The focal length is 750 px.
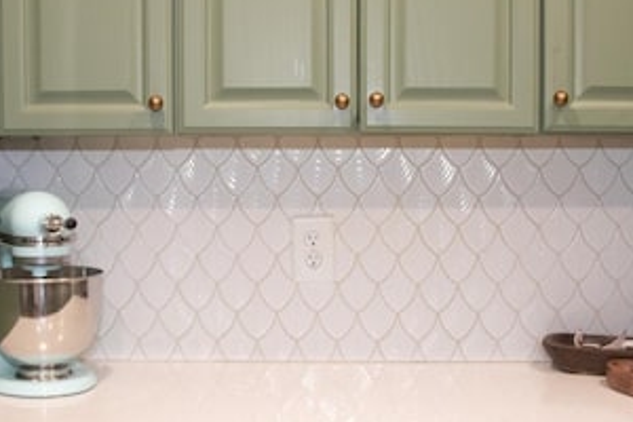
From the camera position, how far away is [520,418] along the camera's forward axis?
1399 millimetres

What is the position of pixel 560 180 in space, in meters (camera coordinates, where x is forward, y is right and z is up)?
(1.79, 0.58, 0.07)

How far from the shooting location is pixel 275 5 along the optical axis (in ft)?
4.79

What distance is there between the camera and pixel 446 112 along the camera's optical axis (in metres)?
1.47

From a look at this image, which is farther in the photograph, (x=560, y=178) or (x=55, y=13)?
(x=560, y=178)

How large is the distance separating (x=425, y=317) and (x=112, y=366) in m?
0.75

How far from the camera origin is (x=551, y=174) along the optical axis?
1794 mm

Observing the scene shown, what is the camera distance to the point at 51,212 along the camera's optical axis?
4.90 feet

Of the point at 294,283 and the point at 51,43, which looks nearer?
the point at 51,43

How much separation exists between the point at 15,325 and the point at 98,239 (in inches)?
14.8

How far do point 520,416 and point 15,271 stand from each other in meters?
1.04

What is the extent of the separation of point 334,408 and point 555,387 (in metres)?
0.50

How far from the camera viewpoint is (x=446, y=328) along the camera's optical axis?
1.80 m

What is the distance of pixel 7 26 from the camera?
4.79 ft

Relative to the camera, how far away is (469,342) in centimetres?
180

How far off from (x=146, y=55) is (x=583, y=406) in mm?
1098

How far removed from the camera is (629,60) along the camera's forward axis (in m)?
1.48

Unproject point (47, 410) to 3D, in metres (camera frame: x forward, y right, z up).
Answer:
(1.43, -0.52, -0.38)

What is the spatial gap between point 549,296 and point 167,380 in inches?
36.1

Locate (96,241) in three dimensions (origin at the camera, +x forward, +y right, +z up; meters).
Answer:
(1.78, -0.53, -0.07)
